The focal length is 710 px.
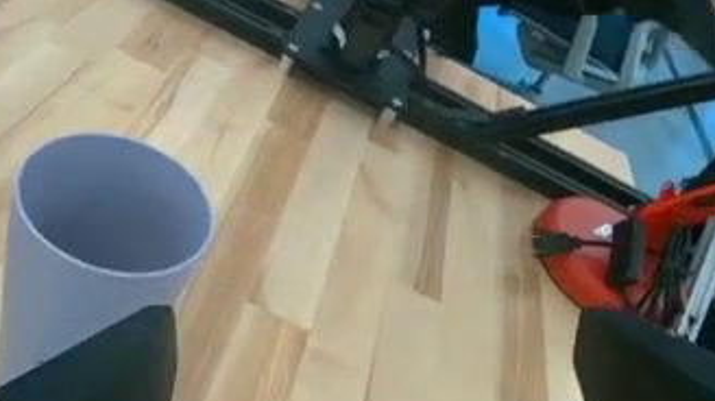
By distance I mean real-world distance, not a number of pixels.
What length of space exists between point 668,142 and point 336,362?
323.8 cm

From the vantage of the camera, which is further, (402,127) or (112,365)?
(402,127)

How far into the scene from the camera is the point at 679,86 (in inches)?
24.49

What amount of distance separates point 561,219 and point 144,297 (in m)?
0.450

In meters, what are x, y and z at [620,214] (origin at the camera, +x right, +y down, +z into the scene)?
(0.240, 0.013, 0.658)

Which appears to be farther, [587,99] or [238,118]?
[587,99]

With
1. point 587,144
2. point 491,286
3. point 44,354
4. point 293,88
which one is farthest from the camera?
point 587,144

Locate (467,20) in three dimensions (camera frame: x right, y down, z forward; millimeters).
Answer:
(328, -540, 2143)

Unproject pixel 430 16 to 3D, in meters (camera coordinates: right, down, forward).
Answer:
(0.064, -0.162, 0.628)

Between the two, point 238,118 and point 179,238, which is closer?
point 179,238

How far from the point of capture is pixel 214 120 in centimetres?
55.0

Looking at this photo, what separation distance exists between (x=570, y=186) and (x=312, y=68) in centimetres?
27.8

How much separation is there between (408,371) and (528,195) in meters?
0.292

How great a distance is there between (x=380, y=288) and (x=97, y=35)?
30.3 cm

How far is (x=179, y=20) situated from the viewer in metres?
0.628

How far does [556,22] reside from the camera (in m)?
2.072

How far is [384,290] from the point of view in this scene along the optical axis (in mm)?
499

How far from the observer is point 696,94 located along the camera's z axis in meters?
0.619

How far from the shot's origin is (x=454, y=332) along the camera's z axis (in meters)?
0.501

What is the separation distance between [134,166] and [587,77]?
6.657ft

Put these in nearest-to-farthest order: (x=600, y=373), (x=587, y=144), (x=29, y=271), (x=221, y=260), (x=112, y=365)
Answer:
1. (x=112, y=365)
2. (x=600, y=373)
3. (x=29, y=271)
4. (x=221, y=260)
5. (x=587, y=144)

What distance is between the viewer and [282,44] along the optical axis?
649 mm

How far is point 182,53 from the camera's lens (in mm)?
593
